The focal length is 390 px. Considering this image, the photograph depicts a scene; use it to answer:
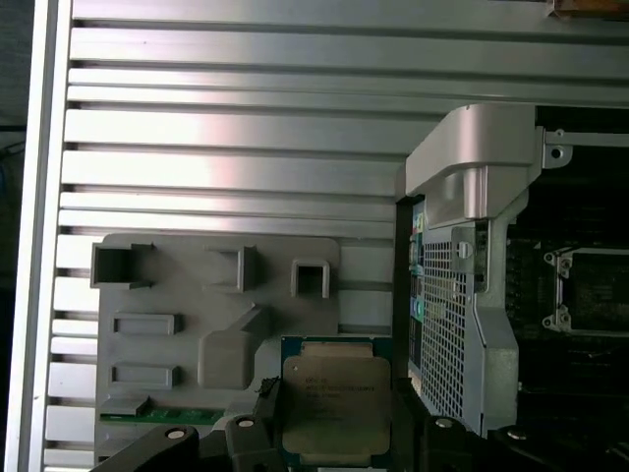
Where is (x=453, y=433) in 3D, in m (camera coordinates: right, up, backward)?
(0.038, -0.052, -0.105)

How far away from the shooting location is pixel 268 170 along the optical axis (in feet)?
1.189

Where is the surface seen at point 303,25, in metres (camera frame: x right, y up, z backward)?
(-0.009, 0.203, -0.367)

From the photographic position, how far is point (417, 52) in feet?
1.194

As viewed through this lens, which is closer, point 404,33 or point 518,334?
point 518,334

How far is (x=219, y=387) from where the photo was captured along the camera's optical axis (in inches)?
8.35

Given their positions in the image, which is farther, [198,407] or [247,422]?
[198,407]

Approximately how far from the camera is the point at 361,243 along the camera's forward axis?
1.179 feet

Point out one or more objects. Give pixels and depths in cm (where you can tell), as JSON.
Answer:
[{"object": "cpu", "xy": [336, 407], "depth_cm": 15.2}, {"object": "fixture", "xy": [215, 324]}]

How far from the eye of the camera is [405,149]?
361mm

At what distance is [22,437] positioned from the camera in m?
0.359

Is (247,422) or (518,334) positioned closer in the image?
(247,422)

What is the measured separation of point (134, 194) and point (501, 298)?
32.0 centimetres

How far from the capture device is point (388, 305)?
0.357 metres

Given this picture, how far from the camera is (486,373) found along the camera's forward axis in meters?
0.185

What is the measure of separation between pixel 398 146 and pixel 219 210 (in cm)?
17.6

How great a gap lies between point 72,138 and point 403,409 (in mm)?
384

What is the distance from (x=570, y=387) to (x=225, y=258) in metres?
0.319
